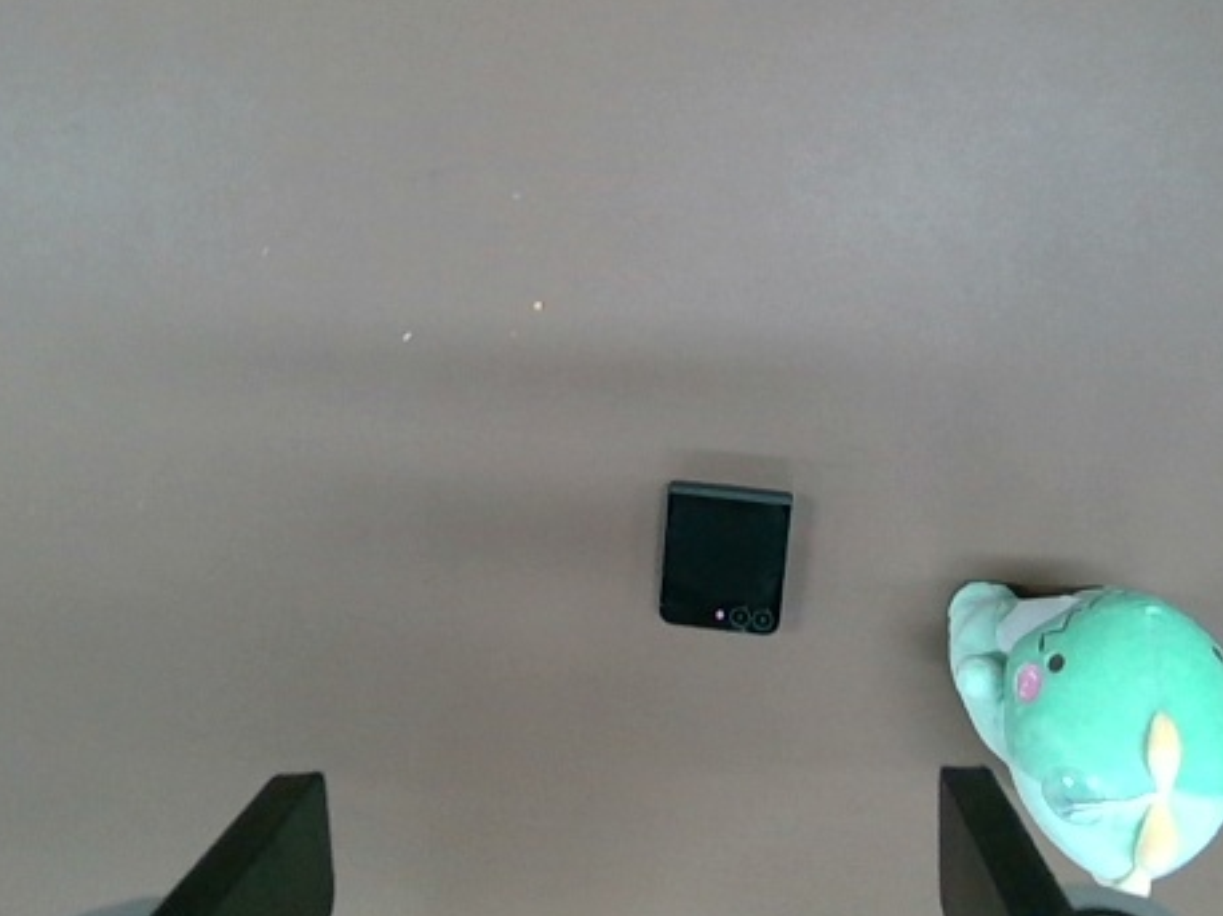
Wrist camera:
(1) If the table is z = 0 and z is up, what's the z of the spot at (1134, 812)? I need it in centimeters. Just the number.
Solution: 17.9
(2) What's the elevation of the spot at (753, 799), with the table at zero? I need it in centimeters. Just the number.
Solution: 0.0
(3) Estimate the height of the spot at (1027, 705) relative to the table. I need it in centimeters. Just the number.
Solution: 14.6
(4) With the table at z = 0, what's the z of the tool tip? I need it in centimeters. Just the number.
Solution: 43.4
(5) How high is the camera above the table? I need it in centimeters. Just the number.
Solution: 58.5
